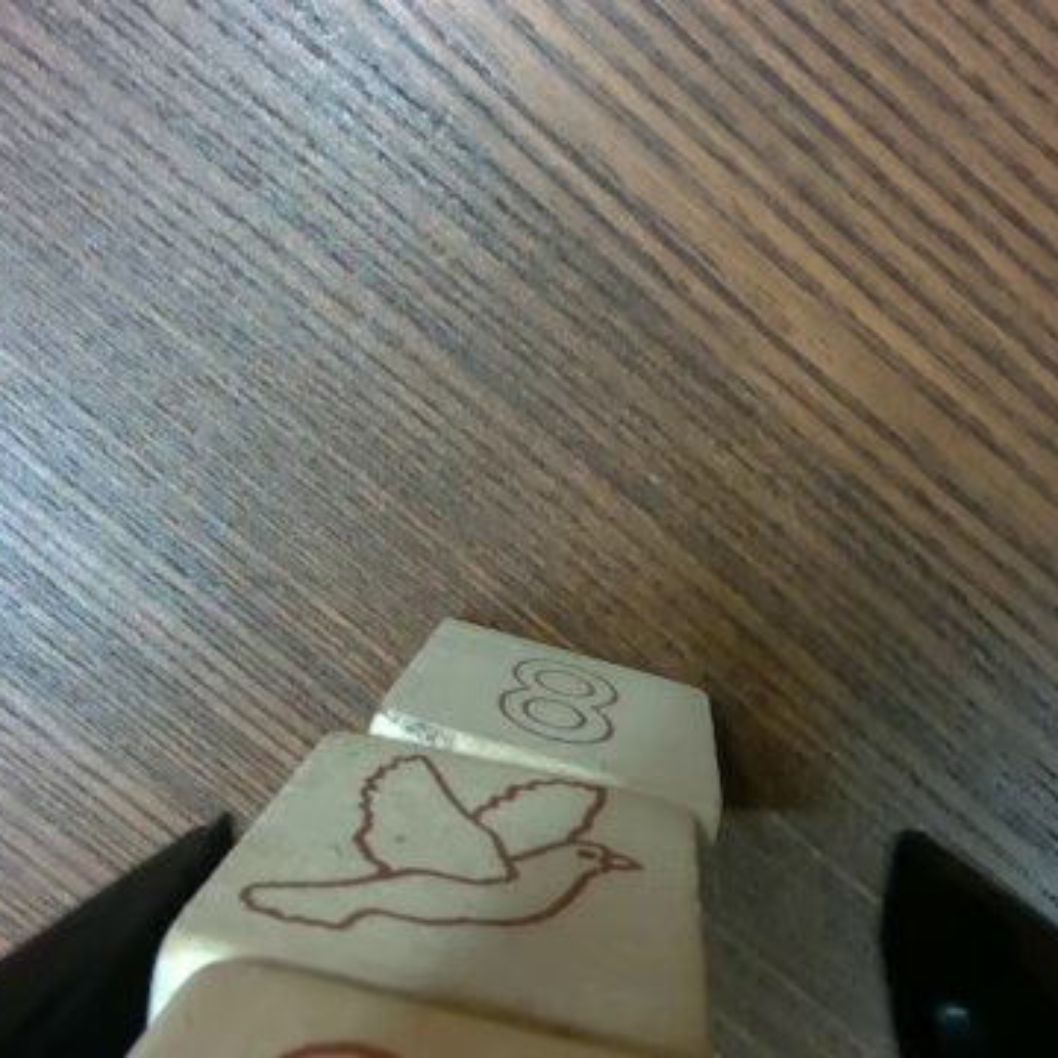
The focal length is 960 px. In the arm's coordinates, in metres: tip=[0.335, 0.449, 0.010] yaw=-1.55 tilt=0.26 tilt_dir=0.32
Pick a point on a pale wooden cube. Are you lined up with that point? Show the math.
Pale wooden cube: pixel (506, 700)
Where the gripper would land: (572, 794)
Error right in the image ≈ -0.006 m
Error up in the image ≈ 0.019 m
Image right, in the arm's axes = (cos(yaw), sin(yaw)) = (cos(-1.55), sin(-1.55)) = (0.021, -1.000)
Image up, in the arm's axes = (-sin(yaw), cos(yaw)) = (1.000, 0.021)
Move = error right · image right + error up · image up = -0.006 · (0.021, -1.000) + 0.019 · (1.000, 0.021) = (0.019, 0.006) m
New position = tip + move = (0.335, 0.449) + (0.019, 0.006) = (0.354, 0.455) m
Length of the move = √(0.019² + 0.006²) = 0.01992 m
Lined up (within 0.02 m)? 0.01992 < 0.02, so yes
